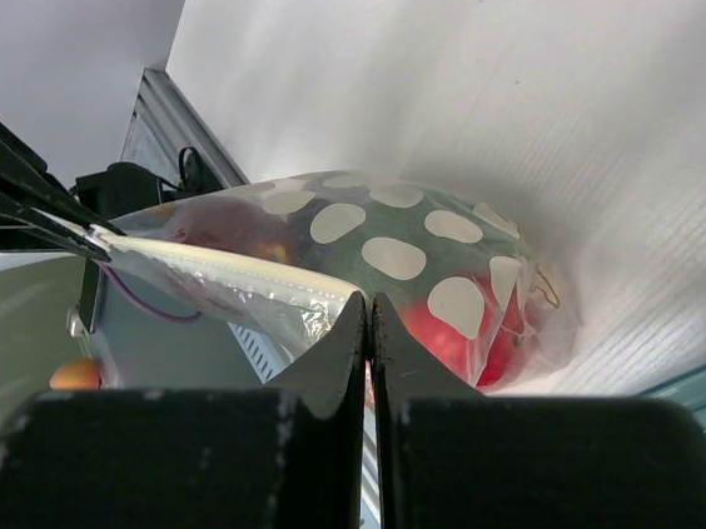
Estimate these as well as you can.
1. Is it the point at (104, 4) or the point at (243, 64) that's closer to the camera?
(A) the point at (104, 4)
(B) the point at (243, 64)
(B)
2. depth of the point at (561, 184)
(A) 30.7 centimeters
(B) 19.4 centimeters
(A)
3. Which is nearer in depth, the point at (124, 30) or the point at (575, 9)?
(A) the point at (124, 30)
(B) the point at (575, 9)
(B)
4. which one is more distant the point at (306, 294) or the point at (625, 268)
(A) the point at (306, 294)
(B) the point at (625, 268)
(B)
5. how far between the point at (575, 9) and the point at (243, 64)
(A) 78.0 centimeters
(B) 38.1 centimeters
(B)
